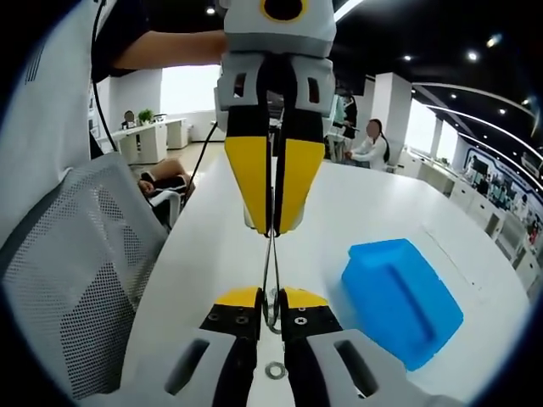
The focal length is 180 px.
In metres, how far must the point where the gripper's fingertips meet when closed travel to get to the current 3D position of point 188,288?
0.123

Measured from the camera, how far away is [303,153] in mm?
85

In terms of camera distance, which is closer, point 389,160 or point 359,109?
point 389,160

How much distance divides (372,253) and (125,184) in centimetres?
35.1

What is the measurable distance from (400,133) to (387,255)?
455.4cm

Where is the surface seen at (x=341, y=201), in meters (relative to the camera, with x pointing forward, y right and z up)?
(0.423, 0.171, 0.016)

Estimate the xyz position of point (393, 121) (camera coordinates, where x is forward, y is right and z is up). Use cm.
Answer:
(309.3, 277.3, 198.0)

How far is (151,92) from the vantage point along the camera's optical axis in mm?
3224

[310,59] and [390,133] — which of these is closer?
[310,59]

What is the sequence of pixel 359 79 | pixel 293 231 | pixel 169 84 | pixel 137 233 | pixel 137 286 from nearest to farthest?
1. pixel 137 286
2. pixel 137 233
3. pixel 293 231
4. pixel 359 79
5. pixel 169 84

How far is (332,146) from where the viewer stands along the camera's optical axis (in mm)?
2175

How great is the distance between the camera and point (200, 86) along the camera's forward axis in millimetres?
3437

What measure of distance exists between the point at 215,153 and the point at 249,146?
361.8cm

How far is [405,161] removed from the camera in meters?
2.573

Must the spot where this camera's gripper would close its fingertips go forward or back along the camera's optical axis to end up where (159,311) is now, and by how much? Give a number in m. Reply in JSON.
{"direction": "forward", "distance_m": 0.019}

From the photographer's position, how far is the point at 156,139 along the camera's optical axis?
2.599 m

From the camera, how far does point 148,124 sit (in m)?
2.687

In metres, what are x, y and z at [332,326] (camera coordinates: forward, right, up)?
(0.062, 0.026, -0.052)

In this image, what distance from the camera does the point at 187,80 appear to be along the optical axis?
331.0 cm

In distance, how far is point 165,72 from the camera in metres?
3.076

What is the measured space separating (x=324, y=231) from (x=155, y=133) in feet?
11.199

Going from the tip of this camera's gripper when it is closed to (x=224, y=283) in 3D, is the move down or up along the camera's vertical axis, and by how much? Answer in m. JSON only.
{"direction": "down", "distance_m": 0.030}

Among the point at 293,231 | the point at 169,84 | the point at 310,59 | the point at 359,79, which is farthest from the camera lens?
the point at 169,84

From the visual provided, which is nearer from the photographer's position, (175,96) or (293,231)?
(293,231)

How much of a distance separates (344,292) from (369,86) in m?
5.183

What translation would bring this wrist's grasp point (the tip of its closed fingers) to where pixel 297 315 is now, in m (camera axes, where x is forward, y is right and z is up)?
(-0.050, 0.008, 0.009)

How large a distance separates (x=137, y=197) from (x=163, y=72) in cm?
529.4
